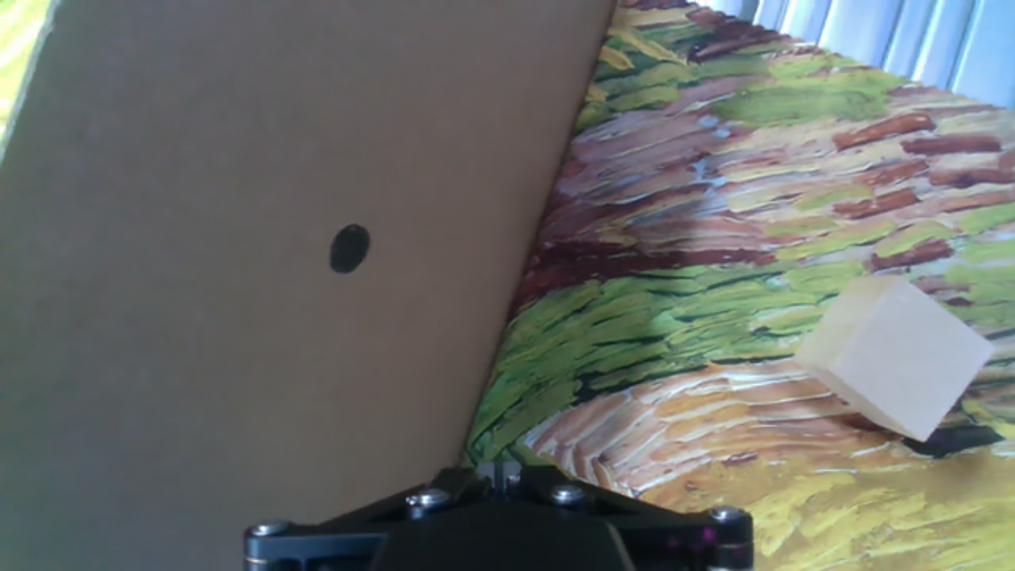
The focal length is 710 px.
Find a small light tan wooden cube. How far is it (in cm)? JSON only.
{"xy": [893, 351], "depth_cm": 35.4}
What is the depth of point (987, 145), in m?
0.411
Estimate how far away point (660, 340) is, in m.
0.420
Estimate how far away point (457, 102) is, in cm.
33.5
